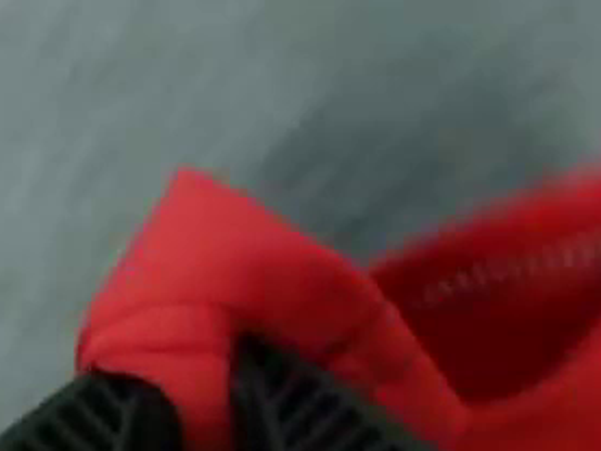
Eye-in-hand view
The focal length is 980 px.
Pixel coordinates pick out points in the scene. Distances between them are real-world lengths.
the spot at pixel column 363, row 228–the spot at pixel column 139, row 339 distance: 0.127 m.
the spot at pixel column 46, row 191 camera distance: 0.253 m.
farther object (the spot at pixel column 315, row 168 | the spot at pixel column 185, row 302): The spot at pixel column 315, row 168.
the spot at pixel column 298, row 83 distance from lens: 0.266 m.
depth reading for the spot at pixel column 363, row 228: 0.247 m.
deeper object, the spot at pixel column 139, row 339 vs the spot at pixel column 50, row 5: The spot at pixel column 50, row 5.
